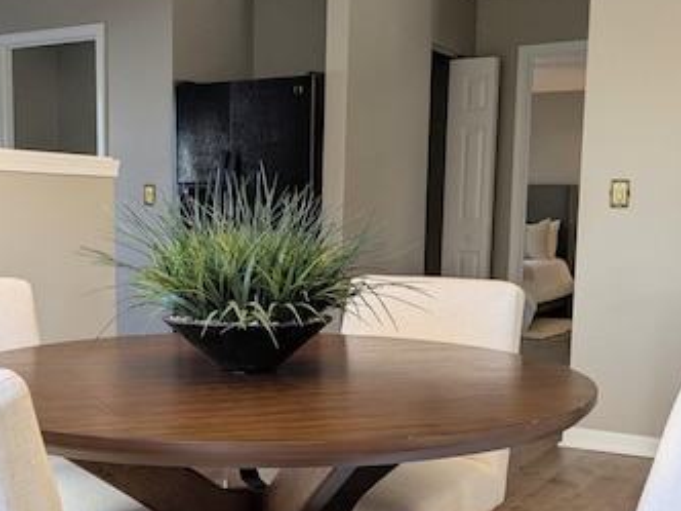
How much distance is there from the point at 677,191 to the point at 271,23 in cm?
274

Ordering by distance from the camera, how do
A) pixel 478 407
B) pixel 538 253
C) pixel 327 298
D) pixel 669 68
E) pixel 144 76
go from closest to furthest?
pixel 478 407 → pixel 327 298 → pixel 669 68 → pixel 144 76 → pixel 538 253

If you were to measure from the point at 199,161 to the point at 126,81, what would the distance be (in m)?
0.69

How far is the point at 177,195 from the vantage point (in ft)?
16.7

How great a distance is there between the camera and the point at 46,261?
118 inches

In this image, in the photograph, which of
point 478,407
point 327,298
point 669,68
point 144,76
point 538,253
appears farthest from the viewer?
point 538,253

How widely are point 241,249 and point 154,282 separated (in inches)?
6.1

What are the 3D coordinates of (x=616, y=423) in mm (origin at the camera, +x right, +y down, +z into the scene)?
(1197, 735, 3988)

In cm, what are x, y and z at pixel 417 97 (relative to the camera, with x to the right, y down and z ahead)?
(43, -89, 534)

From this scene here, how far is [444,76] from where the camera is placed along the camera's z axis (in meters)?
5.98

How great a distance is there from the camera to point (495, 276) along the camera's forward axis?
19.5 ft

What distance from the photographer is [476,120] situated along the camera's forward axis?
18.8ft

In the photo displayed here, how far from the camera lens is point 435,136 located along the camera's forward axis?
606 centimetres

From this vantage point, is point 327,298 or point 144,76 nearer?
point 327,298

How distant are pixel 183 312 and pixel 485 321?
0.88m

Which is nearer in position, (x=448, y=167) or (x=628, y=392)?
(x=628, y=392)

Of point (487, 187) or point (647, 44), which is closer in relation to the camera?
point (647, 44)

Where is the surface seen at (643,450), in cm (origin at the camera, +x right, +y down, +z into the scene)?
(129, 84, 393)

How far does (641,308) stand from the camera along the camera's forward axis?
3933 mm

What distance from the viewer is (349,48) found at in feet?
15.0

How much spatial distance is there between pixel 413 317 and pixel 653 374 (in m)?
2.03

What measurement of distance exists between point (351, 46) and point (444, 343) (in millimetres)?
2846

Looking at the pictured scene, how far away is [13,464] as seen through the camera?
75 centimetres
